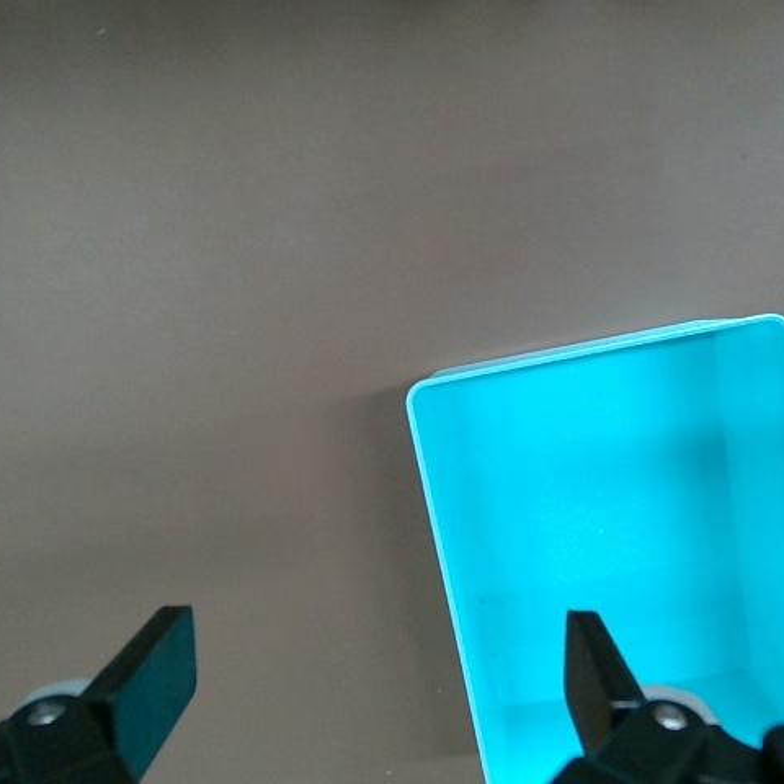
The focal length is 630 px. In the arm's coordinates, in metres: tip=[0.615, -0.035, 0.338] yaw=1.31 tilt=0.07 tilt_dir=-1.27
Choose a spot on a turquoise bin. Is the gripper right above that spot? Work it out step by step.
Turquoise bin: pixel (621, 477)
Spot straight below the gripper: (431, 413)
Offset right in the image ≈ 0.150 m
Offset up in the image ≈ -0.061 m
Image right, in the arm's axes = (cos(yaw), sin(yaw)) = (cos(1.31), sin(1.31)) = (0.258, 0.966)
Image up, in the arm's axes = (-sin(yaw), cos(yaw)) = (-0.966, 0.258)
Move = offset right × image right + offset up × image up = 0.150 × (0.258, 0.966) + (-0.061) × (-0.966, 0.258) = (0.098, 0.129) m
Target = tip + move = (0.615, -0.035) + (0.098, 0.129) = (0.713, 0.094) m
Distance to move = √(0.098² + 0.129²) = 0.162 m
Lined up (within 0.02 m)? 0.162 ≥ 0.02, so no
